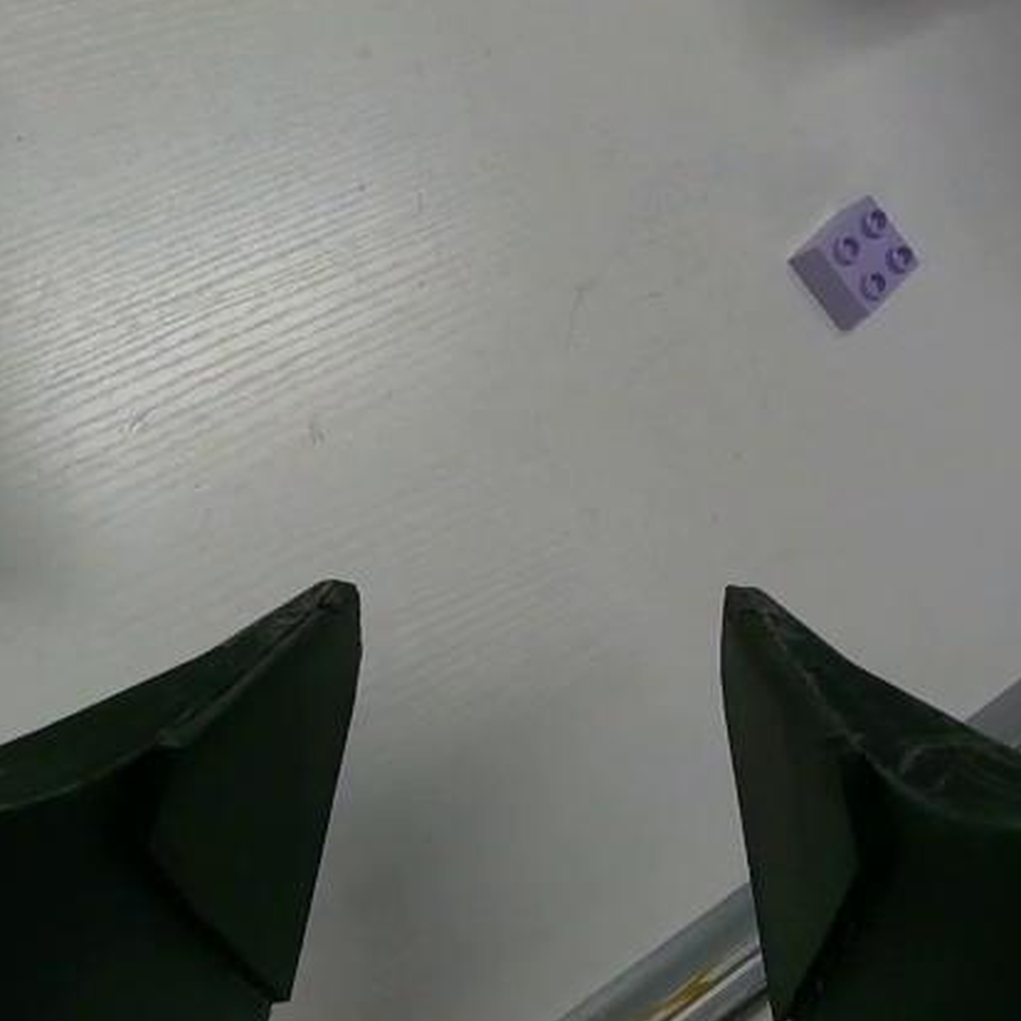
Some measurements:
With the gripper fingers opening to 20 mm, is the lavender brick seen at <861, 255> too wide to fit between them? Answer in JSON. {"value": true}
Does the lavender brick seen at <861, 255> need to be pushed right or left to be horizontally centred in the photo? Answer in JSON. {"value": "left"}
